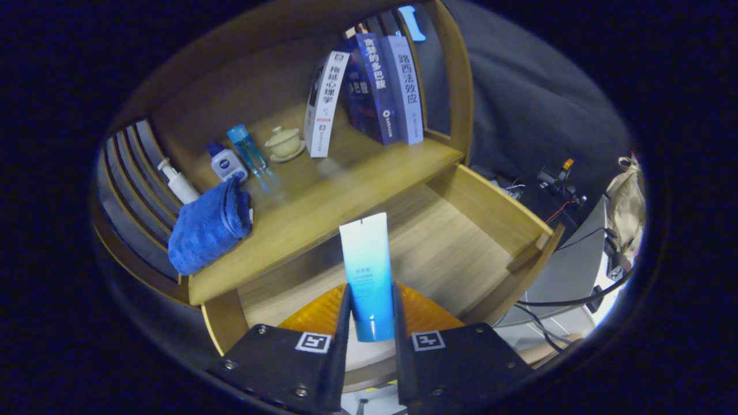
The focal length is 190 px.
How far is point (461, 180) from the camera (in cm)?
29.6
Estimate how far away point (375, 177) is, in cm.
27.4
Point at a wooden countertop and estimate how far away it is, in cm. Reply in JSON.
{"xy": [323, 196], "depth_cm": 26.4}
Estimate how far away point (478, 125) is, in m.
0.896
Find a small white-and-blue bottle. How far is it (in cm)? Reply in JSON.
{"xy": [227, 163], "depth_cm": 30.0}
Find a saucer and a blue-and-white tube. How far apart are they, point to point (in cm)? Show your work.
Saucer: at (290, 157), depth ≈ 35.5 cm
Blue-and-white tube: at (366, 264), depth ≈ 14.5 cm
Gap in the image plane ≈ 25.1 cm
Depth gap = 35.5 - 14.5 = 21.0 cm
Total distance = √(gap in the image plane² + depth gap²) = √(25.1² + 21.0²) = 32.7 cm
